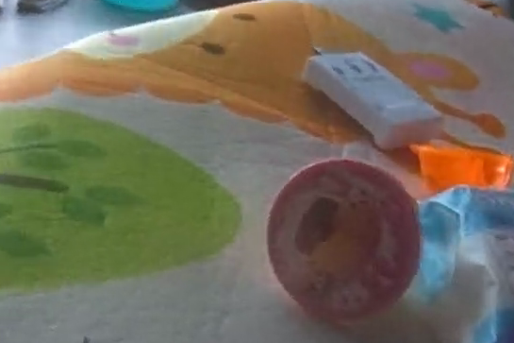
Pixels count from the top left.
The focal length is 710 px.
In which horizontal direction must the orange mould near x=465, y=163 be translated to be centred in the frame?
left
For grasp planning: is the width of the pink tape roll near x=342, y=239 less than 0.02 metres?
no
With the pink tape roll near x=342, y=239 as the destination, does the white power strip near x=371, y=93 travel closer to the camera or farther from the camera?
closer
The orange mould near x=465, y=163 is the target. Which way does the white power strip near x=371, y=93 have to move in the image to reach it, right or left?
right
